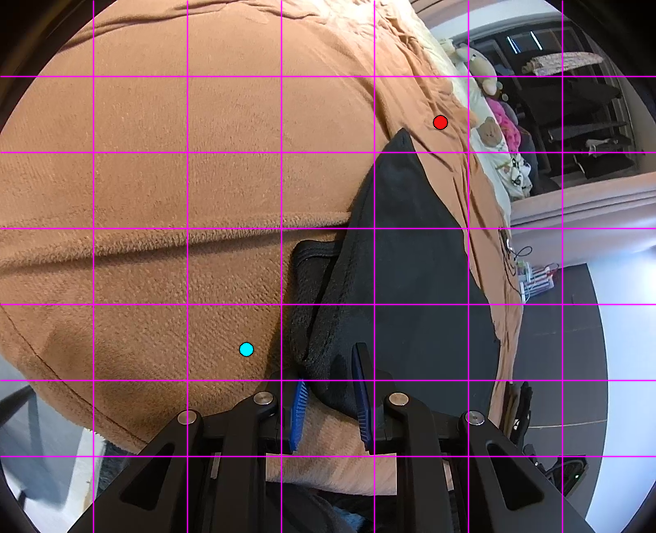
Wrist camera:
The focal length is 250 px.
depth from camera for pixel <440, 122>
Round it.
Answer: 48 cm
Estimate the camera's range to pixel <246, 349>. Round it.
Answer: 10 cm
